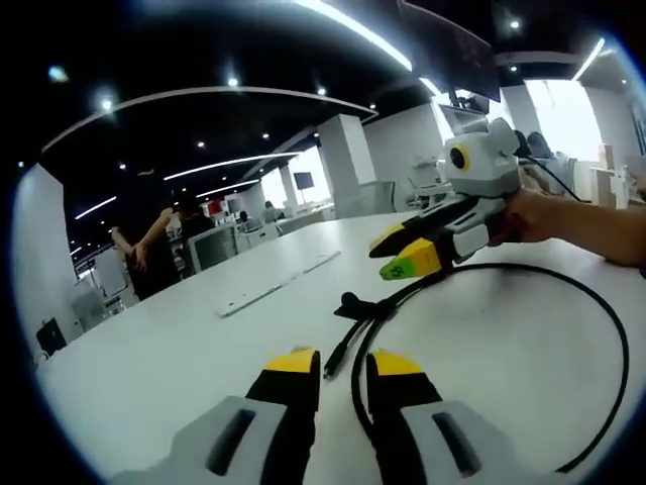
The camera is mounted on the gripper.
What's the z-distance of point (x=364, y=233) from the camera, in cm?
Point (x=364, y=233) sits about 60.5 centimeters away.
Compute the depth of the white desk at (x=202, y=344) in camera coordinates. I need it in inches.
Maybe 8.7 inches.
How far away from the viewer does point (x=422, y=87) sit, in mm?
3194 millimeters or so.
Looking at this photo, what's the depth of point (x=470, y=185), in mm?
Approximately 179 millimeters.
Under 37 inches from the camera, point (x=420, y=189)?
No.
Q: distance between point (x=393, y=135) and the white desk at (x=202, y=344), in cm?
Somewhere around 528.5 centimeters.
